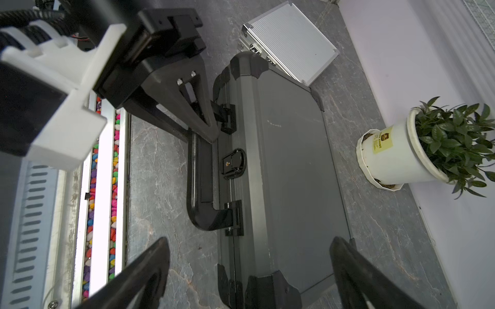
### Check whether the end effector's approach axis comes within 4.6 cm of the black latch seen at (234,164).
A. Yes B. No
A

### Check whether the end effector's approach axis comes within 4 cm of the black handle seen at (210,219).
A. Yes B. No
B

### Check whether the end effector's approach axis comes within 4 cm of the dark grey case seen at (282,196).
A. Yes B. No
B

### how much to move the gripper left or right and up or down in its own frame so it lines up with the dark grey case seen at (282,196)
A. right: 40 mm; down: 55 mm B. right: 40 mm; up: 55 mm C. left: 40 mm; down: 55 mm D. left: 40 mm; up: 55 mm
A

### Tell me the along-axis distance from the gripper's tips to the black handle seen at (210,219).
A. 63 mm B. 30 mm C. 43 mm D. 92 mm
A

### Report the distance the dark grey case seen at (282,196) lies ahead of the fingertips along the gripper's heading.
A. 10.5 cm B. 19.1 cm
A

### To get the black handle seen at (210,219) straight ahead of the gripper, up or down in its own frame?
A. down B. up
A

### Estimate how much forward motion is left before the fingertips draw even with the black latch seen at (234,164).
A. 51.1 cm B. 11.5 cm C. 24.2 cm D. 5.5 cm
B

